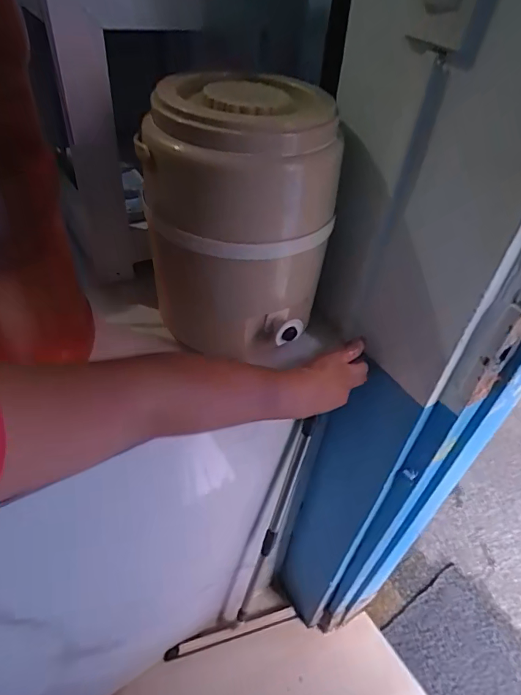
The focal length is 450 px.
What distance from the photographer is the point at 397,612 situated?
1305 mm

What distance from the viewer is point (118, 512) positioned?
0.607m

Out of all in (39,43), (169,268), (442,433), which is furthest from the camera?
(169,268)

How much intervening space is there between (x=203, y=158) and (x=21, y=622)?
0.611m

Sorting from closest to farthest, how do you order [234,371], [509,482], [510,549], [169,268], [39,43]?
[234,371] → [39,43] → [169,268] → [510,549] → [509,482]

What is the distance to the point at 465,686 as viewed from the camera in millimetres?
1177

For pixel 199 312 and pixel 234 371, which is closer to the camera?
pixel 234 371

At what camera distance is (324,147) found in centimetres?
43.5

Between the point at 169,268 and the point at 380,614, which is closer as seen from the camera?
the point at 169,268

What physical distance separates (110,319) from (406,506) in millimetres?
525

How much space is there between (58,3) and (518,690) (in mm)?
1709

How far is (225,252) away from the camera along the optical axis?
17.55 inches

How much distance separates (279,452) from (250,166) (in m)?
0.438

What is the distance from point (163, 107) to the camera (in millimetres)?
407

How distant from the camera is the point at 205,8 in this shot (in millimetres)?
476

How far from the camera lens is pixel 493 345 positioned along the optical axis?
1.513ft

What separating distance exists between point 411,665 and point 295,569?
0.512 m

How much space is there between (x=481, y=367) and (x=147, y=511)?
0.483 m

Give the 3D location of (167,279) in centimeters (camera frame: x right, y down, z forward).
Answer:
(-13.3, -9.8, 63.8)

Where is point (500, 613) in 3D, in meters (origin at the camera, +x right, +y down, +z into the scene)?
(0.711, 0.789, 1.322)

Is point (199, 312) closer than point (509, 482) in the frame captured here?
Yes

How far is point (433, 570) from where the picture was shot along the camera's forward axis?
139.6 cm

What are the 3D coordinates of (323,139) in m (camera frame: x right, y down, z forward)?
(0.061, -0.201, 0.431)
